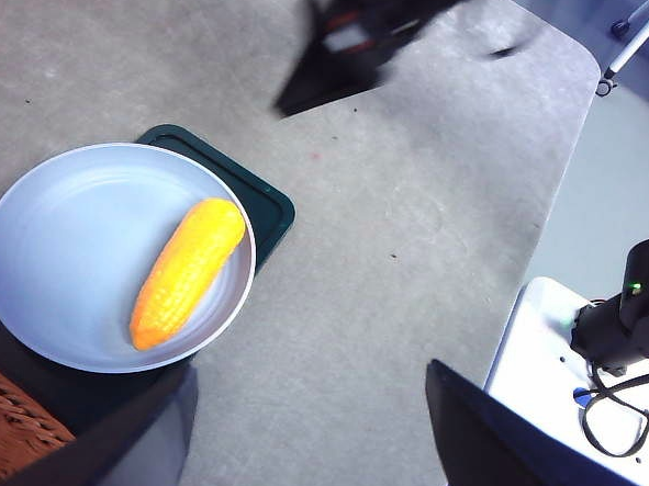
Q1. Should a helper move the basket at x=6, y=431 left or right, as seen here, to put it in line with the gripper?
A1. right

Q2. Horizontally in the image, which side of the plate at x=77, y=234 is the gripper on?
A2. right

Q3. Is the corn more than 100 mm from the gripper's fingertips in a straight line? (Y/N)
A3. Y

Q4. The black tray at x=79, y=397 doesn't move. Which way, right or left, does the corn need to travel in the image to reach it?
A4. left

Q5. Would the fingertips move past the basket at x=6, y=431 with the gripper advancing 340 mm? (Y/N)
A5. Y

